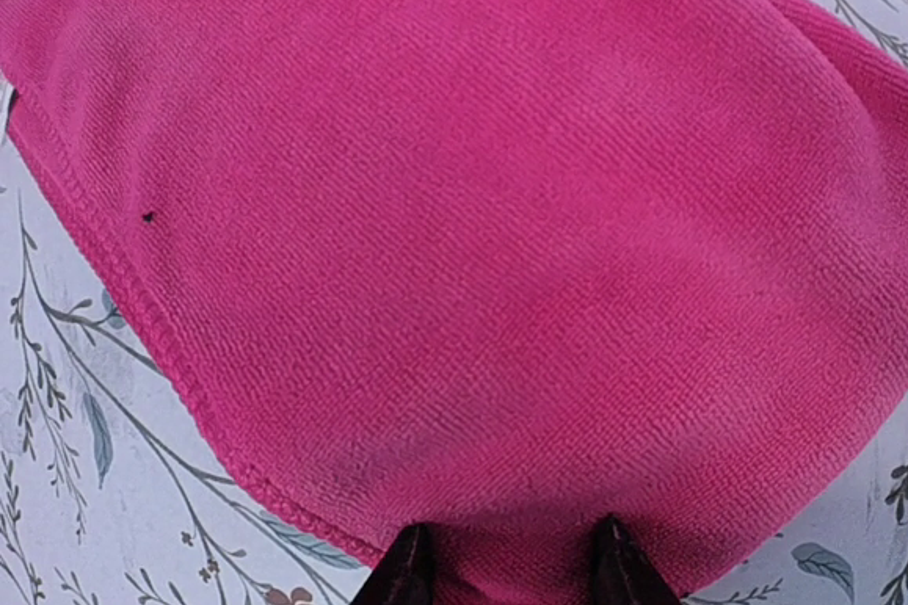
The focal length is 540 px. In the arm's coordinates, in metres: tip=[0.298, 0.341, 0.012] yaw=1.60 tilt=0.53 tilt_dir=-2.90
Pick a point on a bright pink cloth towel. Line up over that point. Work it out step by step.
Bright pink cloth towel: at (510, 224)
Where the gripper would land: (511, 545)
Error right in the picture ~ 0.002 m
Error up in the picture ~ 0.061 m
Picture right, in the arm's axes = (cos(yaw), sin(yaw)) = (cos(1.60), sin(1.60)) = (-0.029, 1.000)
Picture up, in the arm's axes = (-sin(yaw), cos(yaw)) = (-1.000, -0.029)
Move = error right * picture right + error up * picture up = 0.002 * (-0.029, 1.000) + 0.061 * (-1.000, -0.029) = (-0.061, 0.000) m
Target = tip + move = (0.298, 0.341) + (-0.061, 0.000) = (0.237, 0.341) m
Distance to move = sqrt((-0.061)**2 + 0.000**2) = 0.061 m
Lined up to begin with (within 0.02 m)? 0.061 >= 0.02, so no
